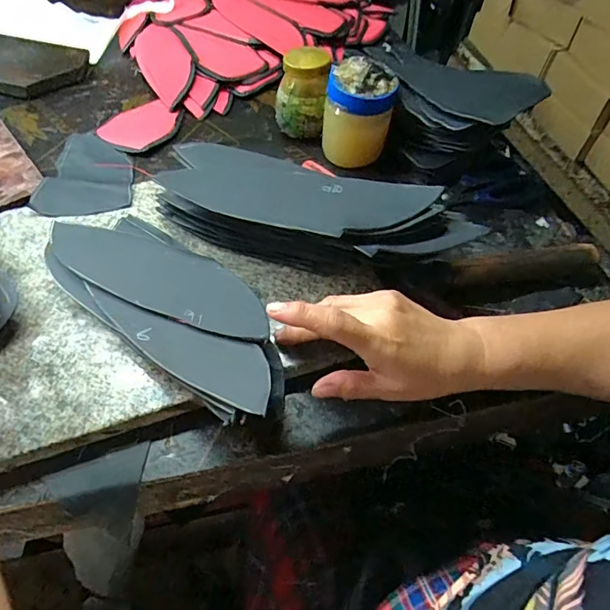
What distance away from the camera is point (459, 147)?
49.9 centimetres

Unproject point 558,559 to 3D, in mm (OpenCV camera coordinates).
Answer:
(178, 179, 326)

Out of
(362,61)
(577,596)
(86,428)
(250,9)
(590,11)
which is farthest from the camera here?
(590,11)

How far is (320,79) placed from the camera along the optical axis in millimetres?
524

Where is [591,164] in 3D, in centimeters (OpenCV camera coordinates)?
(60.5, -29.9, 98.7)

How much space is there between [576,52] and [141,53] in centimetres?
83.1

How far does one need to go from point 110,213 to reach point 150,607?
783 millimetres

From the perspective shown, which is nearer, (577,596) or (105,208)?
(577,596)

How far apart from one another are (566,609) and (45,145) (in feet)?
2.19

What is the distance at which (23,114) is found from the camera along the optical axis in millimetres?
597

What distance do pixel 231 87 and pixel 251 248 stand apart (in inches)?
13.56

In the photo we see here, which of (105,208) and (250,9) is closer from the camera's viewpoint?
(105,208)

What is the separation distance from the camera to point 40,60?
656mm

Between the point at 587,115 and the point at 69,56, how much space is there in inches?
37.81

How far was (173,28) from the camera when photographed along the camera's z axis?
2.278 feet

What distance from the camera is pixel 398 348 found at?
0.30 meters

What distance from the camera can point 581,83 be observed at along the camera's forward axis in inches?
35.84

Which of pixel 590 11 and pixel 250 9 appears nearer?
pixel 250 9

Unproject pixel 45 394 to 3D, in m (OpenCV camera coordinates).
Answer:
(-0.194, 0.066, 0.325)

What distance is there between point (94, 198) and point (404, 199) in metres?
0.32

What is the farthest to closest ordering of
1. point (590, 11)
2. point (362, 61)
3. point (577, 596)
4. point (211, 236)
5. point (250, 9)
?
point (590, 11) → point (250, 9) → point (362, 61) → point (211, 236) → point (577, 596)

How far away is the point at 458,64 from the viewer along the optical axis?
1.38m

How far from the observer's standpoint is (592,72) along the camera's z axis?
2.883 feet
